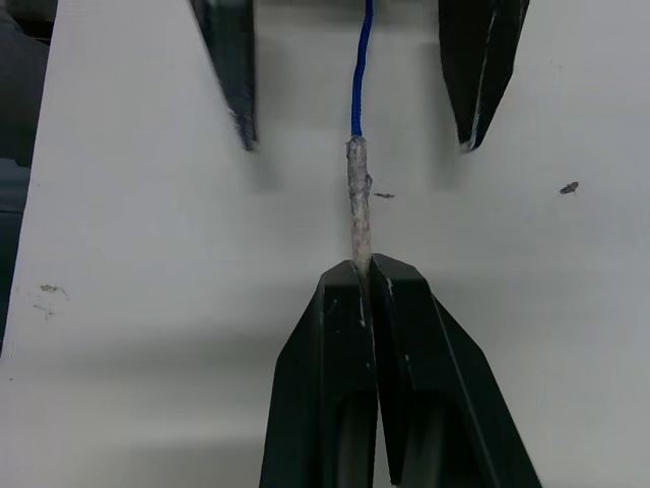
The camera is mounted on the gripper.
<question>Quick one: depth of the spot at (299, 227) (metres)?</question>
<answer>~0.116 metres.</answer>
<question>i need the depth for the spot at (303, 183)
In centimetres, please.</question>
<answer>~12.0 centimetres.</answer>
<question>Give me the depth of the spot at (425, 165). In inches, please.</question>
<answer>~5.0 inches.</answer>
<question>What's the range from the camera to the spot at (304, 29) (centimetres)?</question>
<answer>~13.2 centimetres.</answer>
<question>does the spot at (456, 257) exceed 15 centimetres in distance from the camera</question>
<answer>No.</answer>
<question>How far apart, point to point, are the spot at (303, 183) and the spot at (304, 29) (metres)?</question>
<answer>~0.054 metres.</answer>
